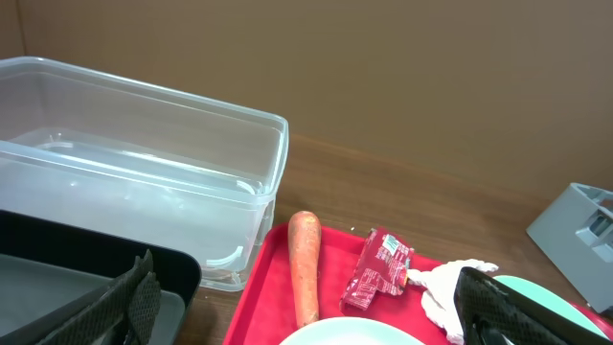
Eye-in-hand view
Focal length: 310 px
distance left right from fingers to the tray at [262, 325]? left by 3.6 centimeters
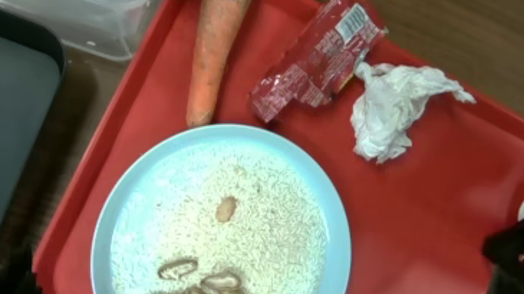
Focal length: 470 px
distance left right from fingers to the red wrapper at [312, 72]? right by 3.7 centimeters
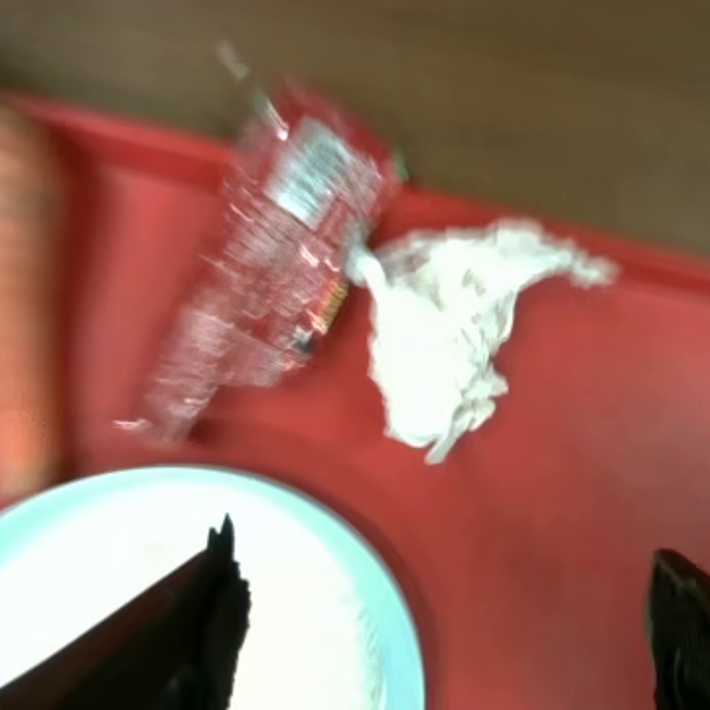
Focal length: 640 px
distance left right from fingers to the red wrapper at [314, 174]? left by 4.6 centimeters
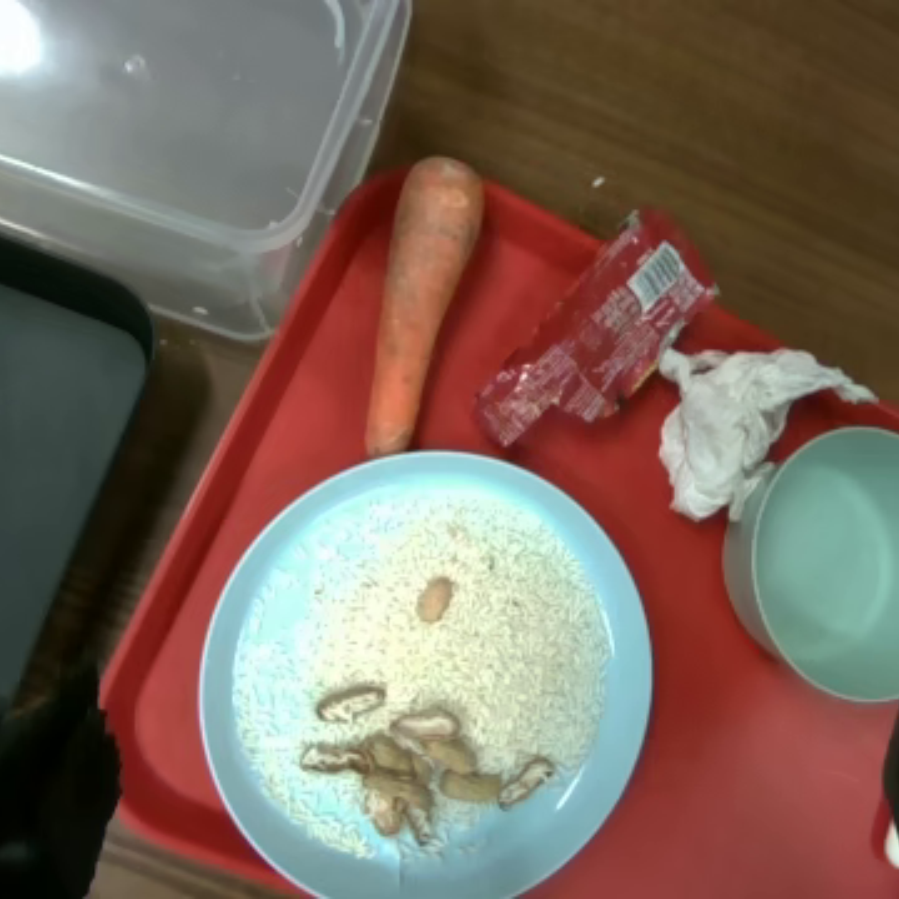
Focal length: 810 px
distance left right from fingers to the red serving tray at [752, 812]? right by 11.8 centimeters
